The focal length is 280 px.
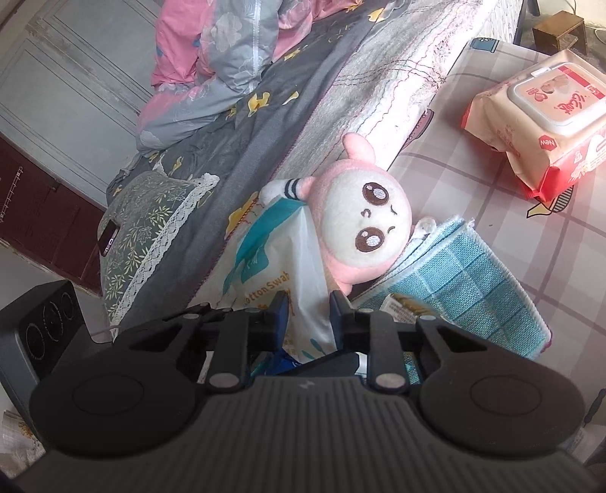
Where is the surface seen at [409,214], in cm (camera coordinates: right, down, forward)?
(7.7, -1.3, 20.6)

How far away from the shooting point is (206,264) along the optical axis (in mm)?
323

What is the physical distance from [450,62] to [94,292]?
3218mm

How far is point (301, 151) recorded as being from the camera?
0.330 metres

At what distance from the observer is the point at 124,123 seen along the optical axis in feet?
6.599

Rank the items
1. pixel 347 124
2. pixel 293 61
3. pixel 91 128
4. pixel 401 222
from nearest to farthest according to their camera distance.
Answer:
1. pixel 401 222
2. pixel 347 124
3. pixel 293 61
4. pixel 91 128

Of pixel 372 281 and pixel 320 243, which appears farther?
pixel 372 281

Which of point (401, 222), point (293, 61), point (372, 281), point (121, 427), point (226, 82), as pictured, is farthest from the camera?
point (226, 82)

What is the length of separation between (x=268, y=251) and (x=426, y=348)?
92 mm

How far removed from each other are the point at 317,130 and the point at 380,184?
17.5 centimetres

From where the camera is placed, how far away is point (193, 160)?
64.8 centimetres

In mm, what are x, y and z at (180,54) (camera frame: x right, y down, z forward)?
(-481, -669, 835)

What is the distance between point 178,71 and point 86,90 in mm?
1684

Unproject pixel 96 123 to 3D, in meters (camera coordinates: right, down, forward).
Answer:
(-1.841, -0.954, 1.825)

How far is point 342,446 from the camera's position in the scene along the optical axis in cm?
3.9

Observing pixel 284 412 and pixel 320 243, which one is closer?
pixel 284 412

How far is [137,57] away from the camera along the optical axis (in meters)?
1.839

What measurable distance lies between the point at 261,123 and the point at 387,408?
0.470 metres

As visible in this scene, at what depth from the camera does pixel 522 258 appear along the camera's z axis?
178 millimetres

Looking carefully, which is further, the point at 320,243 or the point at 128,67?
the point at 128,67

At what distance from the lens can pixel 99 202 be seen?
2.083 metres

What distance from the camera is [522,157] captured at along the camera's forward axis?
0.574 ft

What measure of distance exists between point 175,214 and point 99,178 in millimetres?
2328
